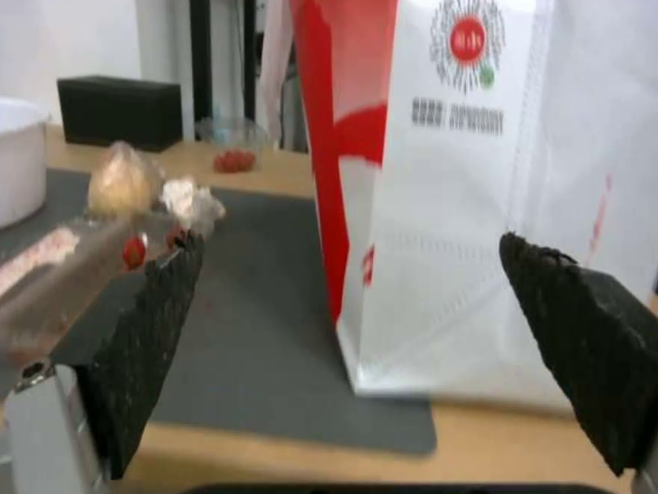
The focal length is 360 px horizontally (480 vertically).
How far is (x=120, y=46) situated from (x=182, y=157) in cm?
27.2

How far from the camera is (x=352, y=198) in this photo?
263mm

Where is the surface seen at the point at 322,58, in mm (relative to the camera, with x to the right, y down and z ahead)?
(-5, -102, 264)

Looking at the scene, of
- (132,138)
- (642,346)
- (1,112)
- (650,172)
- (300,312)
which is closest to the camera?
(642,346)

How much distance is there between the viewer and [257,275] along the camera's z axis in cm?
41.1

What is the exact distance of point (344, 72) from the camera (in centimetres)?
25.1

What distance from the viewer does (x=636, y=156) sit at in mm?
227

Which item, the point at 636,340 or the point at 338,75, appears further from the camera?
the point at 338,75

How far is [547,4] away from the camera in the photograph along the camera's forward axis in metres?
0.214

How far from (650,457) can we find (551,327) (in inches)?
1.20

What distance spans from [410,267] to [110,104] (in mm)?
712

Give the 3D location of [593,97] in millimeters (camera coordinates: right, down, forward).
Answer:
(160, -68, 221)

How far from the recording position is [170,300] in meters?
0.118

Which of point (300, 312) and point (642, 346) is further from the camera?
point (300, 312)

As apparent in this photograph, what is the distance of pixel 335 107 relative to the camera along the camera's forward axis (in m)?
0.263

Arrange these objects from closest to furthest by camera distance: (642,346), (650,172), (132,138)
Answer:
(642,346), (650,172), (132,138)

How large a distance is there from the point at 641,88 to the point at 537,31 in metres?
0.065

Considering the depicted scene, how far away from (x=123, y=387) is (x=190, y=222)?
39.2cm

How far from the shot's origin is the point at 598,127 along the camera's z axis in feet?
0.735

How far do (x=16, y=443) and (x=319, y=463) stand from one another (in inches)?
7.73

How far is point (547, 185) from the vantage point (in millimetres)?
236

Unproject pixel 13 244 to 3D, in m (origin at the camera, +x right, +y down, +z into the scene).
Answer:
(-0.363, -0.002, 0.410)

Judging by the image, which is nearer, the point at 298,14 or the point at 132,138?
the point at 298,14
